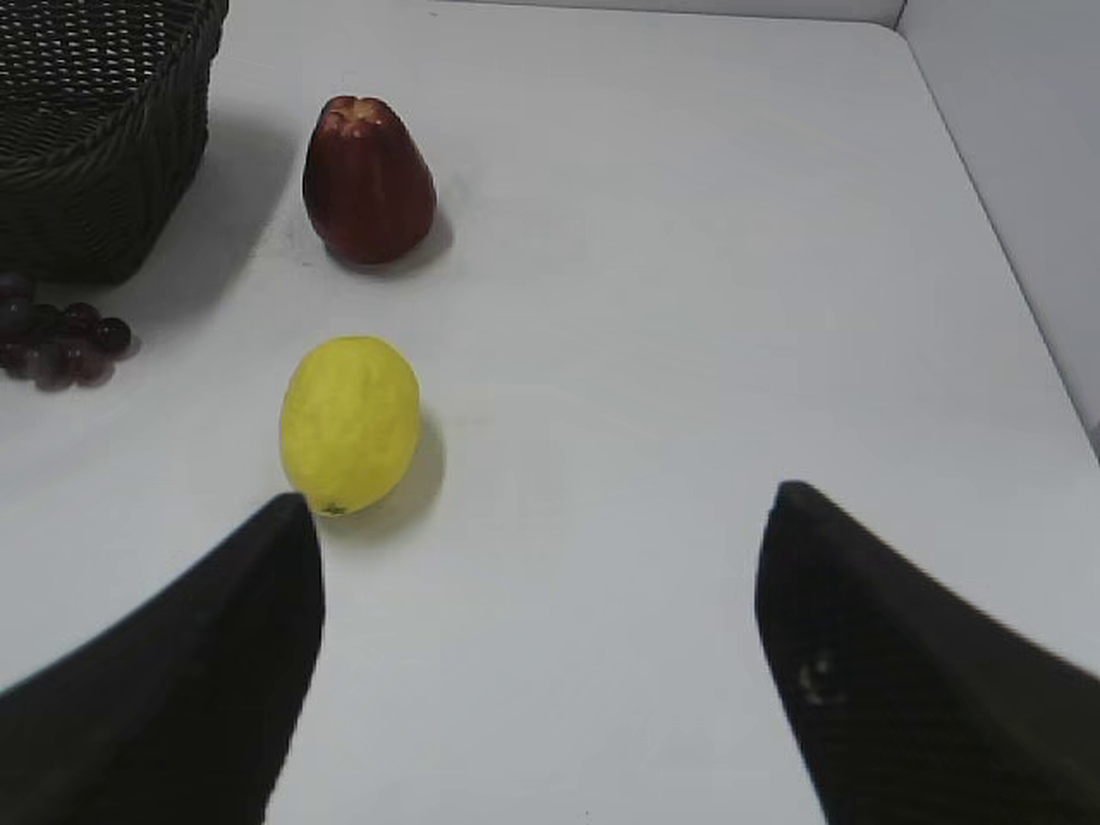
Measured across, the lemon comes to 5.5 centimetres.
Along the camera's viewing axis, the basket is 49.8 centimetres out.
